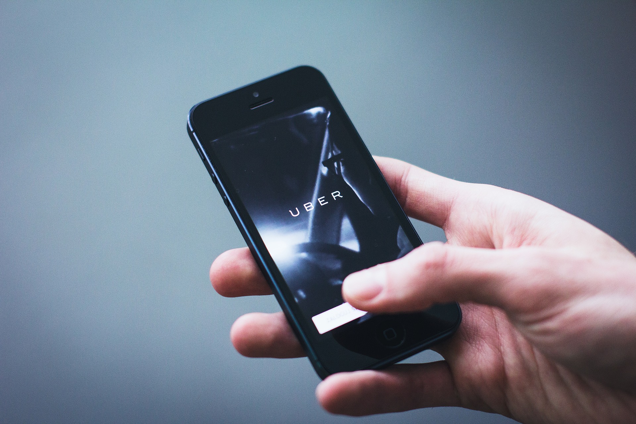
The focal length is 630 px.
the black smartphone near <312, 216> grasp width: 56 mm.
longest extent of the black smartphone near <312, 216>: 118 mm.
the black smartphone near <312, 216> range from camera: 238 mm.
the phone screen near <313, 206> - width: 48 mm.
